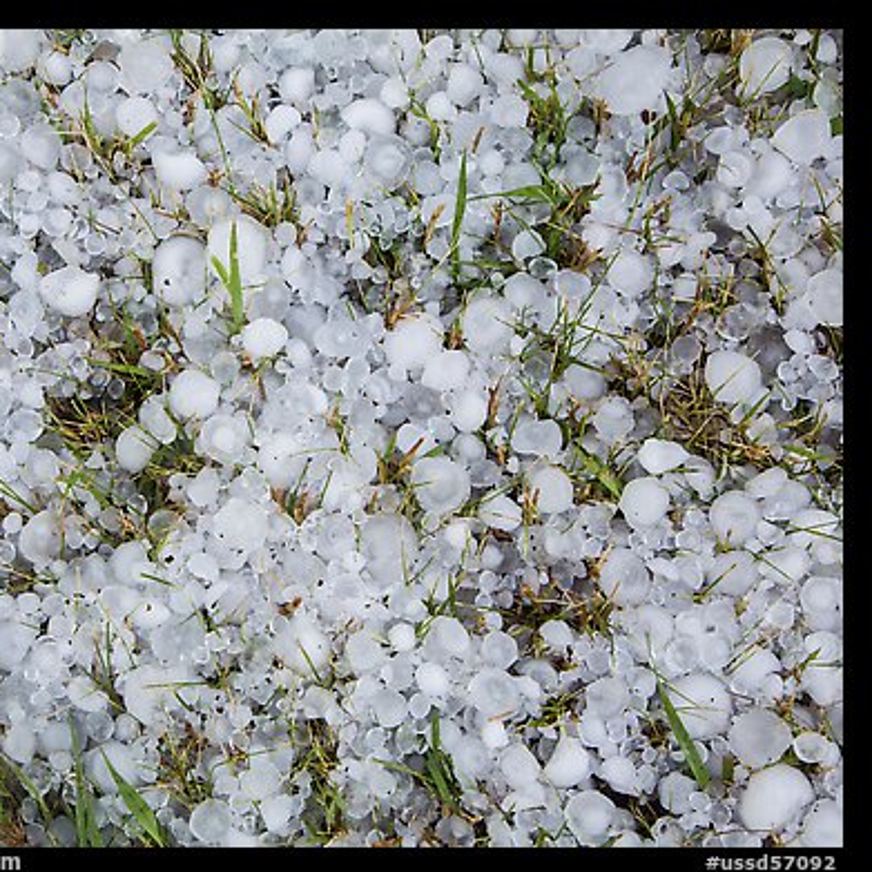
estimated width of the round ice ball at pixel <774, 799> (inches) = 0.6
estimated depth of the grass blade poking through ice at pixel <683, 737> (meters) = 0.411
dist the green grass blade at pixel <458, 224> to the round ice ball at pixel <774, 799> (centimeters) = 14.0
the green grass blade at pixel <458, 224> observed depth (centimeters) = 43.1
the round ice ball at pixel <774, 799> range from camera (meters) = 0.406
